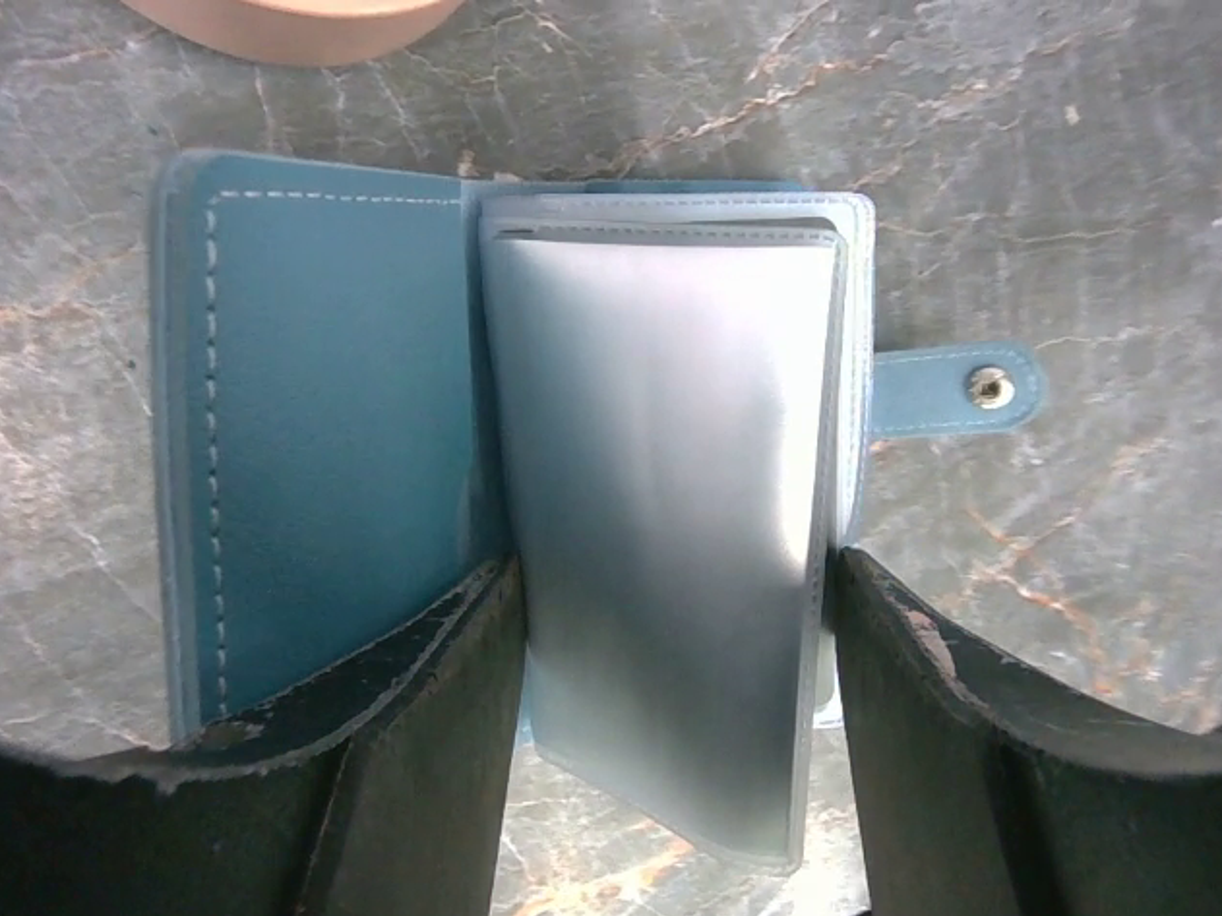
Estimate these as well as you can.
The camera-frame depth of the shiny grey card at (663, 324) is 0.12m.
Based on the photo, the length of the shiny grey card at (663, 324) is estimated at 0.10m.
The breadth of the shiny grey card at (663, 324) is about 0.05m.
